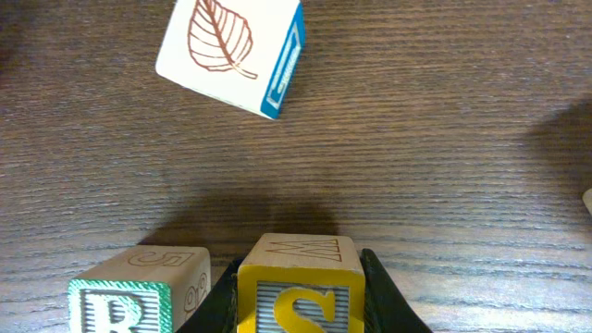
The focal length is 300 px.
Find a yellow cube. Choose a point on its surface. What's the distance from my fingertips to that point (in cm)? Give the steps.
Where the fingertips would meet: pixel (293, 273), depth ≈ 9.5 cm
Yellow cube: pixel (301, 272), depth ≈ 7.5 cm
Ahead = object depth - fingertip depth = 7.5 - 9.5 = -2.0 cm
Right of the fingertips ≈ 0.2 cm
Down from the fingertips ≈ -0.8 cm
Distance = sqrt(ahead^2 + right^2 + down^2) = sqrt((-2.0)^2 + 0.2^2 + (-0.8)^2) = 2.2 cm
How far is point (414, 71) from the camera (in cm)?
10.5
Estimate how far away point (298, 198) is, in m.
0.109
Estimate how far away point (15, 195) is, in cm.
11.8
